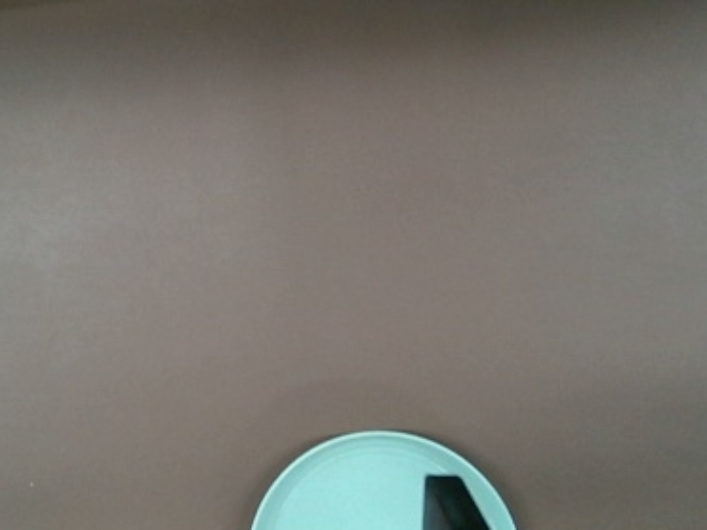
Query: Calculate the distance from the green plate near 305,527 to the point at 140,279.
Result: roughly 229 millimeters
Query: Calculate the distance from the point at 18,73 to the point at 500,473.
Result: roughly 497 millimeters
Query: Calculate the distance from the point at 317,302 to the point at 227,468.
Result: roughly 146 millimeters
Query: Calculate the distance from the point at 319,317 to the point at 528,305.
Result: roughly 157 millimeters
